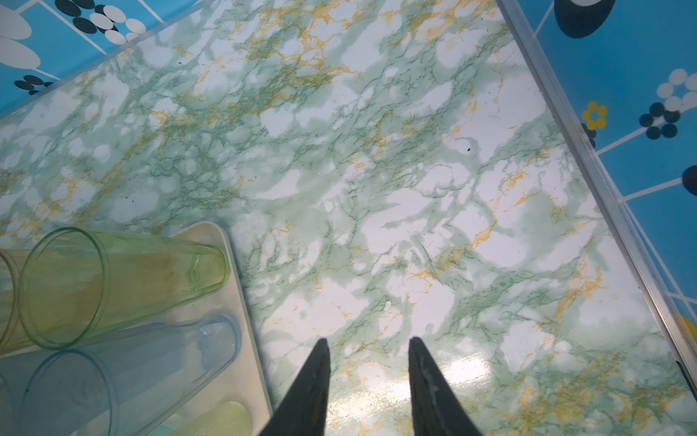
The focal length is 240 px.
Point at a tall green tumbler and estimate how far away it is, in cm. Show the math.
Pixel: (98, 280)
Opposite edges: (103, 231), (135, 322)
Span in the image = sqrt((135 - 103)^2 + (322 - 231)^2) = 96 px
Actual span ≈ 7.3 cm
Depth = focal length * actual span / span in the image = 240 * 7.3 / 96 = 18.2 cm
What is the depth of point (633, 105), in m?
0.246
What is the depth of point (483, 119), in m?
0.286
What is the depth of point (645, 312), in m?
0.236
